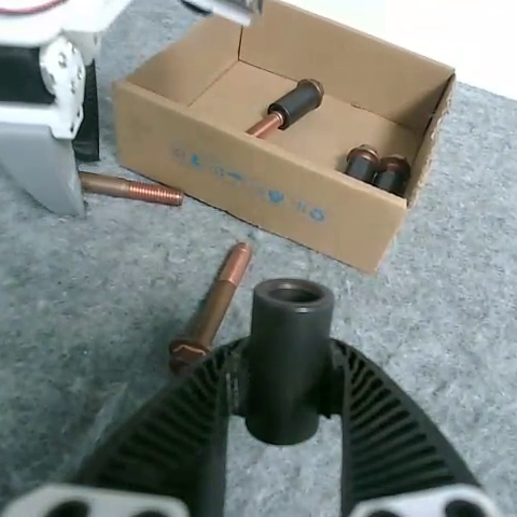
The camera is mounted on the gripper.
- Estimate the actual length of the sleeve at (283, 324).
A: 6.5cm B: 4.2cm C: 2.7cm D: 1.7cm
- B
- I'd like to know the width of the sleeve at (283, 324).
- 2.0cm.
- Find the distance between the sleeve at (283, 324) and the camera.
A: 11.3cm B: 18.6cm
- A
